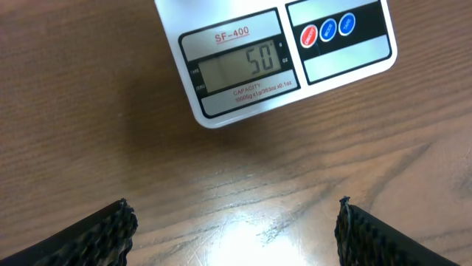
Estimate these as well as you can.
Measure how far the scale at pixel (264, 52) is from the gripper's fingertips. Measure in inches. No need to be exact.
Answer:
4
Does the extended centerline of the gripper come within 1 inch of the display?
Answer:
No
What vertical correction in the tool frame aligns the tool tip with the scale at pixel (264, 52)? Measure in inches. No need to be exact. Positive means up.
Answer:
2
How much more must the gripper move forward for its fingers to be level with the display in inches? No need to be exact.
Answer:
3
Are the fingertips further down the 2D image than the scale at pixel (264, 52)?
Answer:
Yes
